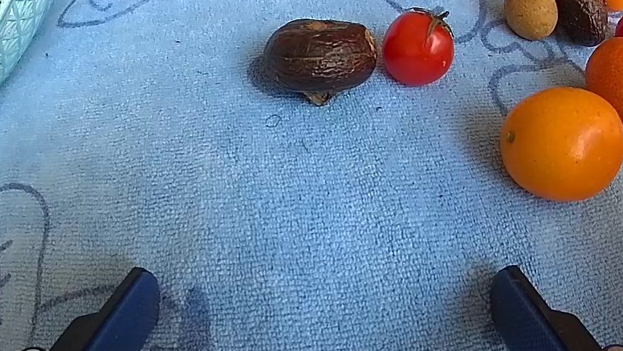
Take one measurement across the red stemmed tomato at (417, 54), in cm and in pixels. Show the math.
Physical size ~ 2.8 cm
Edge pixels: (417, 8), (417, 86)
Apparent size = 86 - 8 = 78 px
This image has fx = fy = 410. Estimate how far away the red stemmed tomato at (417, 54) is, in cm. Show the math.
Depth = focal length * physical size / apparent size = 410 * 2.8 / 78 = 14.7 cm
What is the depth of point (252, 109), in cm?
14.6
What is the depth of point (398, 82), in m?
0.153
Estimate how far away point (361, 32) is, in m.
0.132
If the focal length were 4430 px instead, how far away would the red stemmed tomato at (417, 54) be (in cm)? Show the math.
Depth = focal length * physical size / apparent size = 4430 * 2.8 / 78 = 159.0 cm
